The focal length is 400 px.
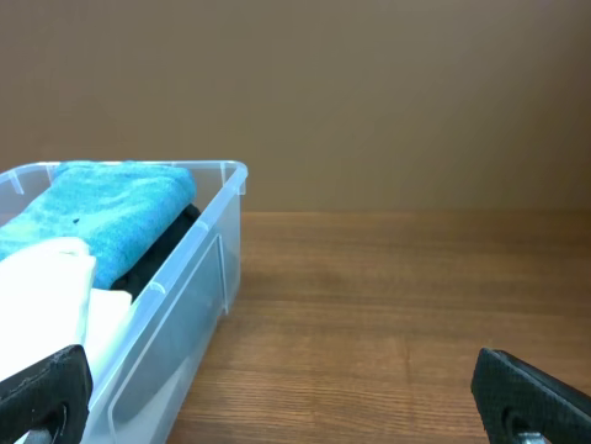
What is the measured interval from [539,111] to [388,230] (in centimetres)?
26.4

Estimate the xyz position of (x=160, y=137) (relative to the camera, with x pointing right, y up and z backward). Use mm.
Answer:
(-205, 129, -605)

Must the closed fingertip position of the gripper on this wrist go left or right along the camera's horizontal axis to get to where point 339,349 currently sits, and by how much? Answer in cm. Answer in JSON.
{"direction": "right", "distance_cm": 4.1}

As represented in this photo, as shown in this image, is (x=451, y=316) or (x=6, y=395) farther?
(x=451, y=316)

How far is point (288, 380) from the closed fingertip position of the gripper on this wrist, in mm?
256

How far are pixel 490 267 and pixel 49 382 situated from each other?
490 mm

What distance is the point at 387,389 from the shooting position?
32.1 cm

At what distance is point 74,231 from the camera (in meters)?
0.355

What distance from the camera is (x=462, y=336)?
1.223ft

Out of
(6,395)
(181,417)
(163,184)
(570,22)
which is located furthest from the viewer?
(570,22)

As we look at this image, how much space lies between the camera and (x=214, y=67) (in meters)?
0.554

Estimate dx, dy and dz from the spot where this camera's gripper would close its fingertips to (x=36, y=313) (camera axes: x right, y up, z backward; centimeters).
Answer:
(-13.5, -1.4, -11.2)

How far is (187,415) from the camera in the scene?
0.305m

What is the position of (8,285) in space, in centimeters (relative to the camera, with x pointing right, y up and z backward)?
(-15.6, -3.4, -21.3)

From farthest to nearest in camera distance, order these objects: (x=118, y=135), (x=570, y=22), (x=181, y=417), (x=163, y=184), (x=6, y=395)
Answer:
(x=118, y=135) > (x=570, y=22) > (x=163, y=184) > (x=181, y=417) > (x=6, y=395)

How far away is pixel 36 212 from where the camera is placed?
394 mm

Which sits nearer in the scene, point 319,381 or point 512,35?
point 319,381

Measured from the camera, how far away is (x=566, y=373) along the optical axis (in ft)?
1.083

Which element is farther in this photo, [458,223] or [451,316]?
[458,223]

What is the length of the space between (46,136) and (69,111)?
0.204 ft

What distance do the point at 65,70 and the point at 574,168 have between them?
29.68 inches

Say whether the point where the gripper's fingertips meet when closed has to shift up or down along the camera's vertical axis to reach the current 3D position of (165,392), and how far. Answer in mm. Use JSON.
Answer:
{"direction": "down", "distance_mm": 79}

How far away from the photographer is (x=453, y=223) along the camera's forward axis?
58.2 centimetres

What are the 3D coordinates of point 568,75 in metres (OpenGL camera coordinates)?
(0.361, 0.193, -0.526)

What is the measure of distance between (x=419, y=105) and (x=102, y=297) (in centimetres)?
47.0

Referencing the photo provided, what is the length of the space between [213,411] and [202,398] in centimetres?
1.6

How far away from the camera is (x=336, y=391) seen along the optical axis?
1.055ft
